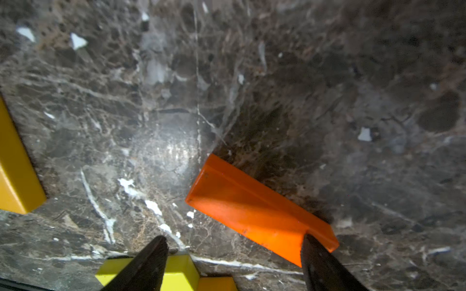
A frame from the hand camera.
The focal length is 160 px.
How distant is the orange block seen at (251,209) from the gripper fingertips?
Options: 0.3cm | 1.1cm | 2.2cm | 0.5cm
2.2cm
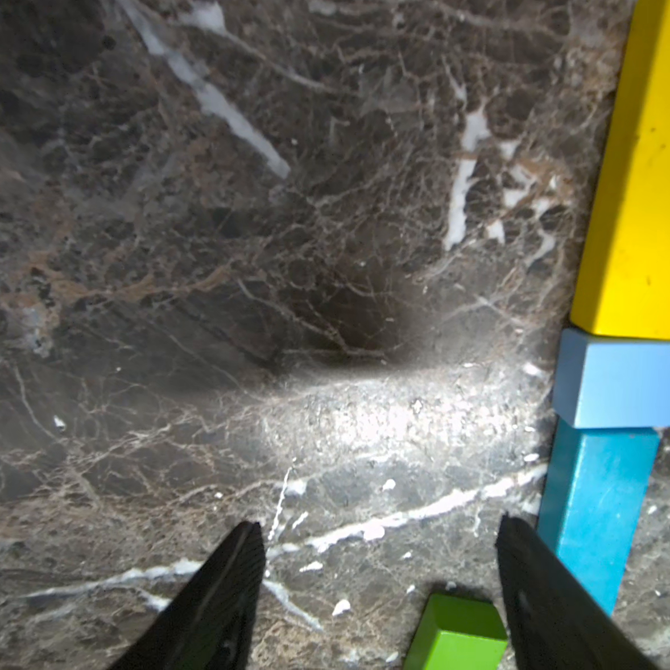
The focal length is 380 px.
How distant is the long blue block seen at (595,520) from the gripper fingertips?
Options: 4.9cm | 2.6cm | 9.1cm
9.1cm
